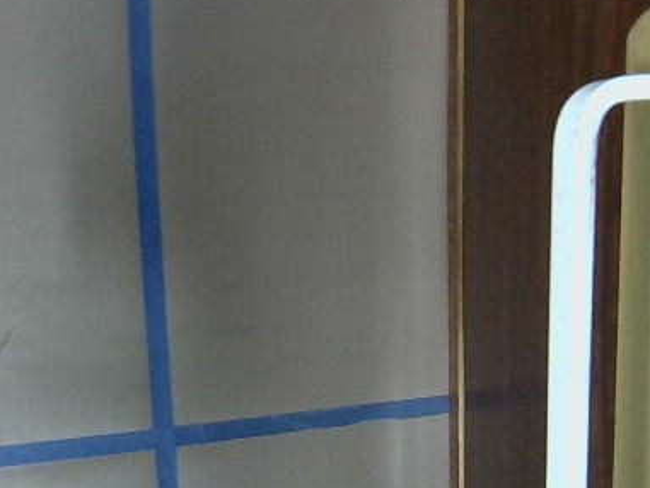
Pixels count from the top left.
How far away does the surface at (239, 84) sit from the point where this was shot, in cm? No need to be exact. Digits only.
37
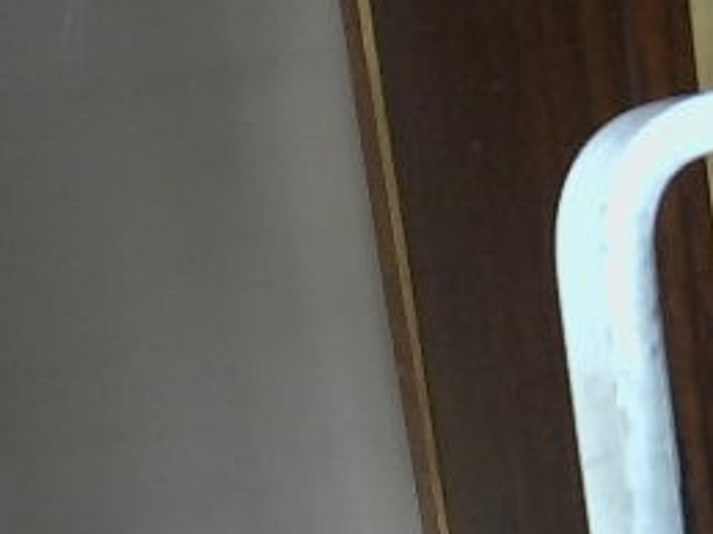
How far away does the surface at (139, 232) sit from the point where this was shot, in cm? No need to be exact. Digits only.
30
